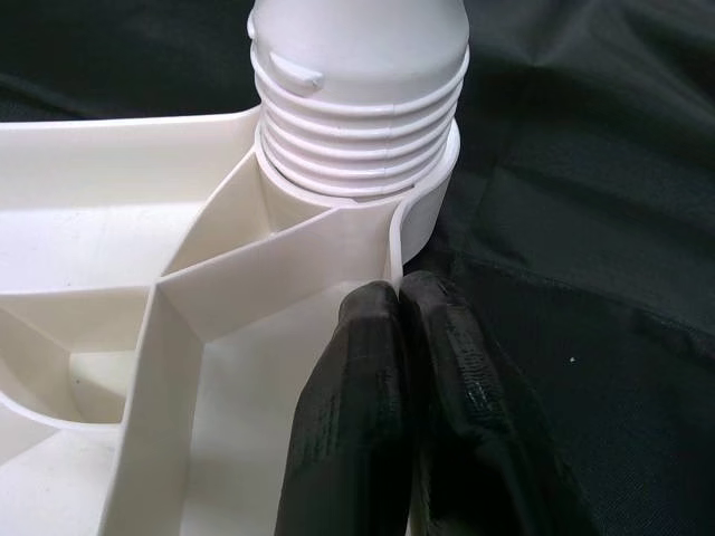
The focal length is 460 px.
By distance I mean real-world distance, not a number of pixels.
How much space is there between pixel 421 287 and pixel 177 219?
115mm

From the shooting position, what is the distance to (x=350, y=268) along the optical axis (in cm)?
14.3

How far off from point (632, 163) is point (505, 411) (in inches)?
5.72

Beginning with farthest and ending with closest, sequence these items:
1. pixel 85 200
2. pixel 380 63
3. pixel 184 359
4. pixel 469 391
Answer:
1. pixel 85 200
2. pixel 184 359
3. pixel 380 63
4. pixel 469 391

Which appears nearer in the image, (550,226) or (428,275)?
(428,275)

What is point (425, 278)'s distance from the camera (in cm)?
9.8

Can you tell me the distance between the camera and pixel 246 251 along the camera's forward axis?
0.121 m

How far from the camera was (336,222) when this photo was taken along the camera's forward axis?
121mm

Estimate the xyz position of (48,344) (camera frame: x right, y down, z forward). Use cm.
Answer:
(-9.4, 2.4, 13.7)

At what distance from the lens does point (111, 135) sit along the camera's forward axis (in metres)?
0.139

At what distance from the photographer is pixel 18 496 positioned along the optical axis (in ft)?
0.409

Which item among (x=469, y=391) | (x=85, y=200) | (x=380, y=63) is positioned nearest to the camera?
(x=469, y=391)

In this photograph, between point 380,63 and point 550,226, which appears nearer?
point 380,63

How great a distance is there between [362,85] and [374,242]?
0.159 feet

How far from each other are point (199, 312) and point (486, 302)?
8.6 cm

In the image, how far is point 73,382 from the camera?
0.140 meters

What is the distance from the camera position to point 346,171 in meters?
0.108

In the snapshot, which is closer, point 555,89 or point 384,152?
point 384,152

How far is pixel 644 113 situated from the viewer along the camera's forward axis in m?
0.175

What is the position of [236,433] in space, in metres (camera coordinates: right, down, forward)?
(-0.036, 0.048, 0.131)

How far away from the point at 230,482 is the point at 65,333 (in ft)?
0.222

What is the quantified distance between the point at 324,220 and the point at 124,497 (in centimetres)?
7.6

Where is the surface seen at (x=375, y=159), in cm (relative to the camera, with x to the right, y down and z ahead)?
(0.3, -2.5, 10.5)
